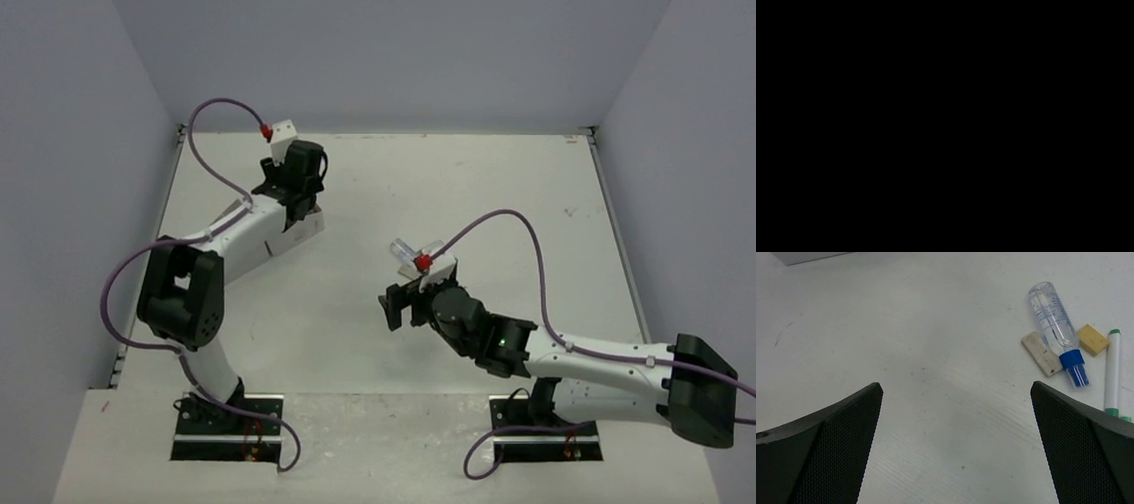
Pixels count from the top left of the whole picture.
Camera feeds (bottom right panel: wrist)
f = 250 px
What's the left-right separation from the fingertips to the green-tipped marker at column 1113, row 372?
Right by 6.7 in.
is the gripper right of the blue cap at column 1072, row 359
No.
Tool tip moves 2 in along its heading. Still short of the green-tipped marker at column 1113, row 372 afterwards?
Yes.
